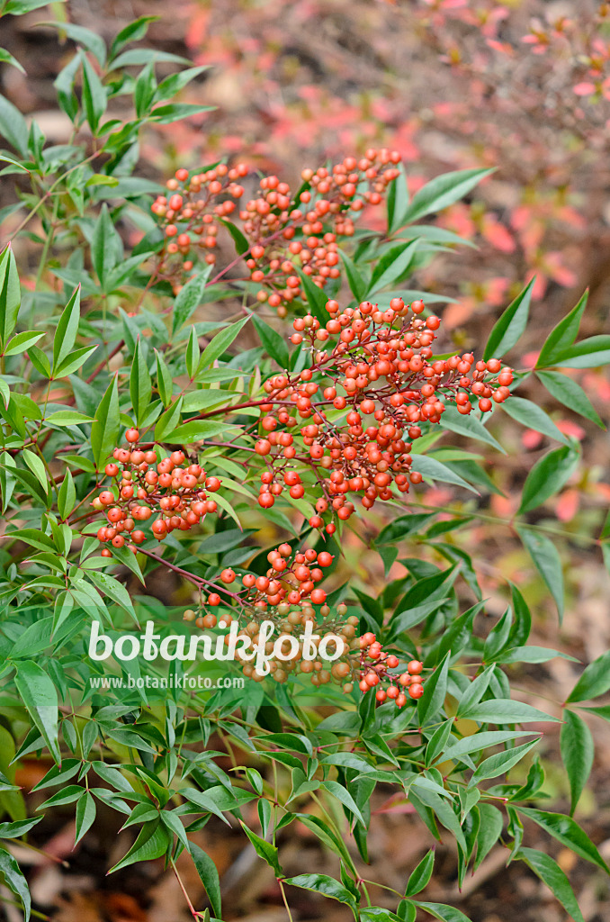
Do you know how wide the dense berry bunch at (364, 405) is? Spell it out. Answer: one hundred thirty-six millimetres
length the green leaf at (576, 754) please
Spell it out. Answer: sixty-six millimetres
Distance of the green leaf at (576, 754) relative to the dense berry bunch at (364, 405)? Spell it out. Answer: two hundred eighty millimetres
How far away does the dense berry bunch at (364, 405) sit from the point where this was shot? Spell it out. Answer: five hundred sixteen millimetres
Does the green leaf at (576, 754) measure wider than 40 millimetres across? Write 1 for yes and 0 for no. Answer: 0
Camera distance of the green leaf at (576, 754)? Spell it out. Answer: six hundred twenty-one millimetres
